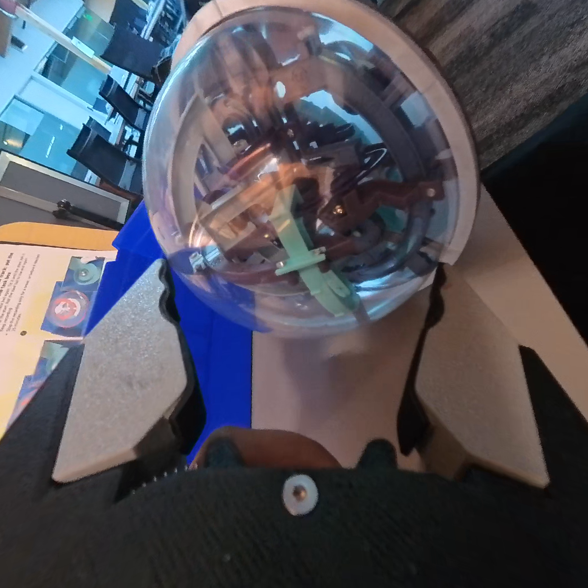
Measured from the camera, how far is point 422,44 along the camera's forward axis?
130.9 cm

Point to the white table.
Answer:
[498,312]

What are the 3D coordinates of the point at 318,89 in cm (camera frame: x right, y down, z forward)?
(0.9, -6.9, 9.9)

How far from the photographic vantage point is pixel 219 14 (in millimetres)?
99

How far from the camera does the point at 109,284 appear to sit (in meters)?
0.416

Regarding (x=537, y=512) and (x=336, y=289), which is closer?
(x=537, y=512)

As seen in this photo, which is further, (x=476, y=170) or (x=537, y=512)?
(x=476, y=170)

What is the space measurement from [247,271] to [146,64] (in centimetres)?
242.8

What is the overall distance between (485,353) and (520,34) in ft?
4.829

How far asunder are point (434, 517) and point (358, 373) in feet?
0.517

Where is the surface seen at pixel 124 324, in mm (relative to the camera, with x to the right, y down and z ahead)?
(-50, 9, 92)

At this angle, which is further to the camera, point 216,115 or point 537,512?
point 216,115

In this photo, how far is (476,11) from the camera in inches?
44.89

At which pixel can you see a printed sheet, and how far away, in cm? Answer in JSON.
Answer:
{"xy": [0, 332], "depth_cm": 39.4}

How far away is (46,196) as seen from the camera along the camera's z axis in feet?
2.729

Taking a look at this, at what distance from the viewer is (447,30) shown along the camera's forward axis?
122.4 cm

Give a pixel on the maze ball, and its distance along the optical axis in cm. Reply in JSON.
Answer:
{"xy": [310, 171], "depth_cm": 10.6}

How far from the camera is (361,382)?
200 mm

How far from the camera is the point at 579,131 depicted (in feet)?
0.870

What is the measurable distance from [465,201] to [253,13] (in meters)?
0.095
